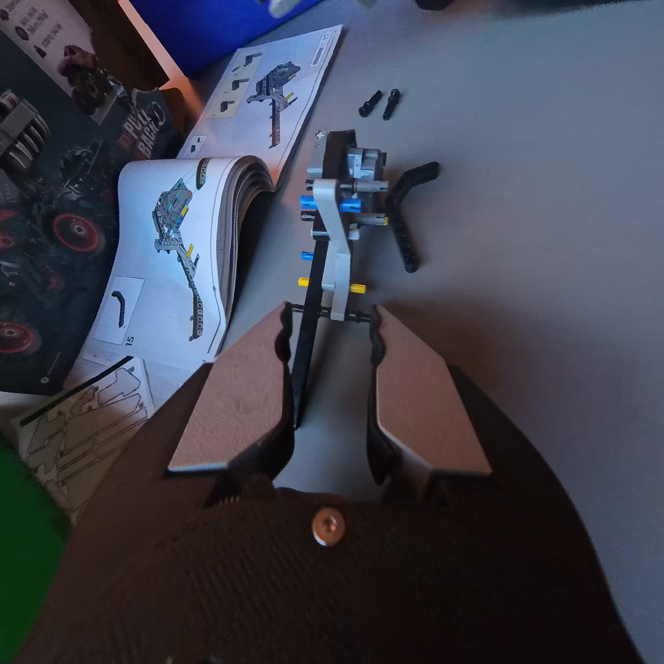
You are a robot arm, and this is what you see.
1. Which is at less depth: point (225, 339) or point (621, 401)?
Point (621, 401)
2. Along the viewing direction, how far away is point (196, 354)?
7.5 inches
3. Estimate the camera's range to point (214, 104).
11.3 inches
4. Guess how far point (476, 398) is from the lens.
3.2 inches
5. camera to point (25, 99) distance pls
6.9 inches
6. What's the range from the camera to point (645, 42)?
7.0 inches
